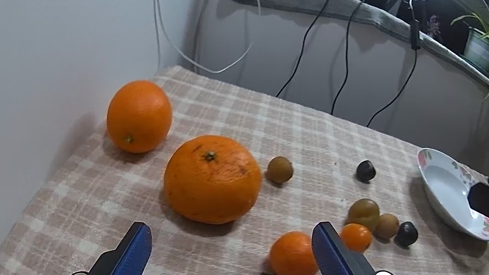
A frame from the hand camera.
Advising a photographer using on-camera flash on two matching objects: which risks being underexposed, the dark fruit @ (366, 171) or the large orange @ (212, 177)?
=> The dark fruit
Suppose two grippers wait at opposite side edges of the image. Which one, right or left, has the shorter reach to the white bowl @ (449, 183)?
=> Right
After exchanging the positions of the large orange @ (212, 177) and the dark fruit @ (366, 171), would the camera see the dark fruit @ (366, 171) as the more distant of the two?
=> No
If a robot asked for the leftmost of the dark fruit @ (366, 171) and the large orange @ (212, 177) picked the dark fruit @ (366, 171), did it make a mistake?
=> Yes
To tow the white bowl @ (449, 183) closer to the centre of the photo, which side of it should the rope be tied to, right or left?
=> Left
